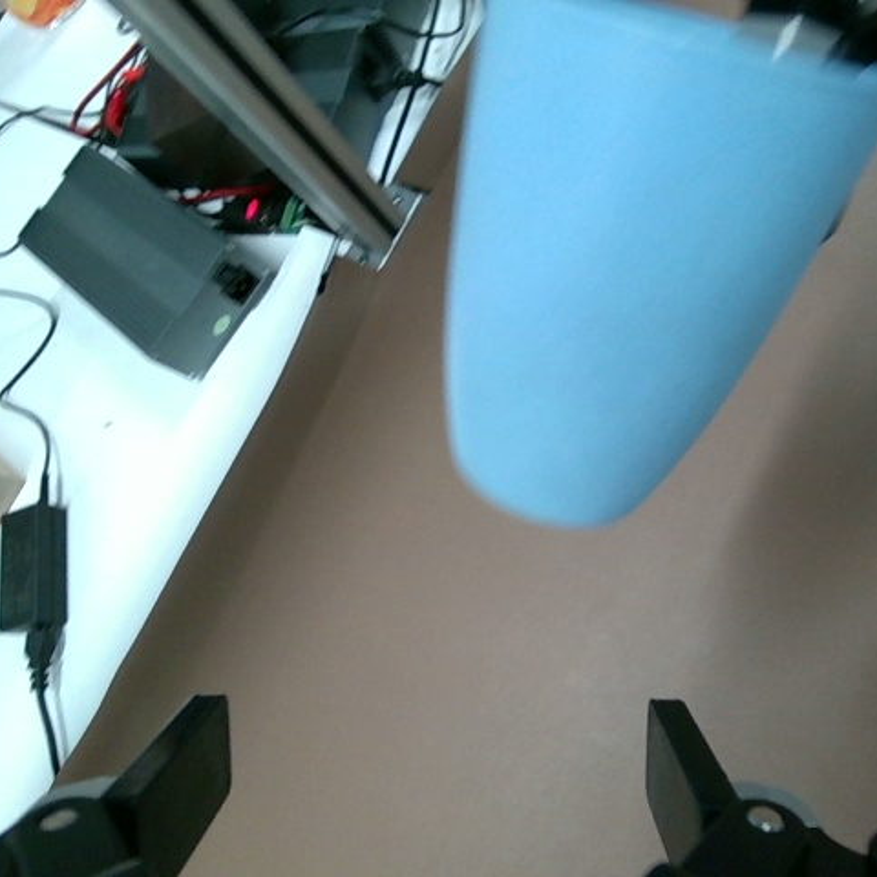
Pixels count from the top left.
Up or down in my own frame, to aim at the light-blue cup?
Answer:
up
Which way to the light-blue cup from the tool tip, left or right?
Answer:
right
Estimate how far from the lens the light-blue cup is. In metres, please. A rough figure will do.
Answer:
0.13 meters
